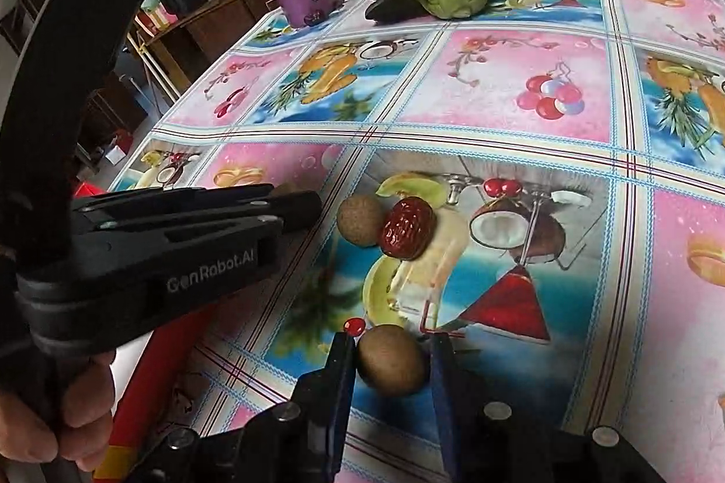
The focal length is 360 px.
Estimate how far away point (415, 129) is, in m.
0.193
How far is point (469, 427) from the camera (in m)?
0.073
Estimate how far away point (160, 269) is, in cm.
7.7
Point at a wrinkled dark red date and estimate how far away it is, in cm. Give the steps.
Position in the image: (406, 233)
Edges: (396, 257), (421, 198)
Apparent size = √((421 − 396)² + (257 − 198)²) = 64 px
Real size ≈ 2.6 cm
Distance = focal length × real size / apparent size = 360 × 2.6 / 64 = 14.6 cm
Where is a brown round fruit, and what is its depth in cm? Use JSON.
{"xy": [394, 365], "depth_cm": 10.8}
